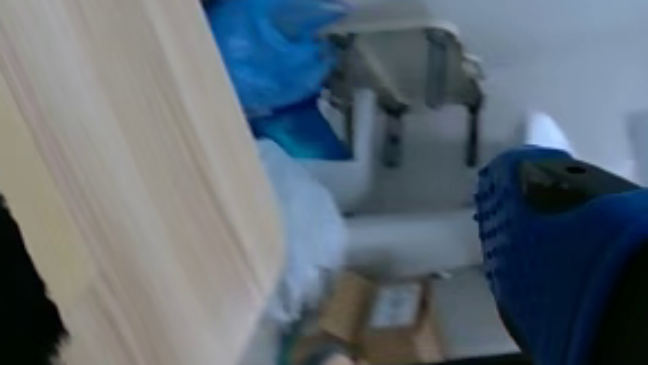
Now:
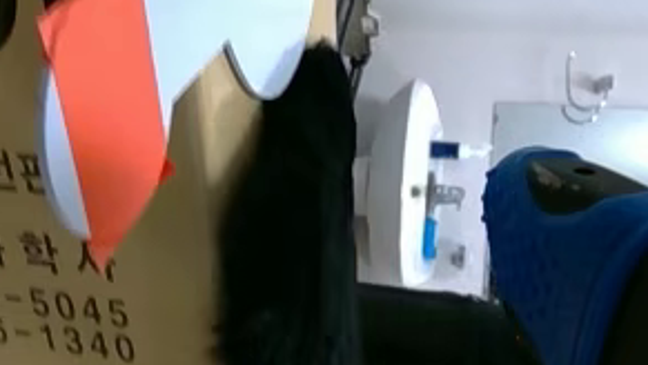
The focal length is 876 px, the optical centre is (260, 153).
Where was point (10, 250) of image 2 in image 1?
out of view
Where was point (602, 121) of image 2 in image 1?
out of view
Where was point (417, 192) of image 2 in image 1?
hidden
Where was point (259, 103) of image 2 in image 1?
out of view
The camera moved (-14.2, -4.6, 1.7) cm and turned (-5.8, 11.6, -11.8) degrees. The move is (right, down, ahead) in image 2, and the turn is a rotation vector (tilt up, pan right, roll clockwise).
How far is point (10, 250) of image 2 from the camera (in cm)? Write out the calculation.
Same point in image 1: out of view, so can't triangulate
Depth: about 15.0 cm
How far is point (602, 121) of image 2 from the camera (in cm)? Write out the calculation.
Same point in image 1: out of view, so can't triangulate
Depth: about 244.1 cm
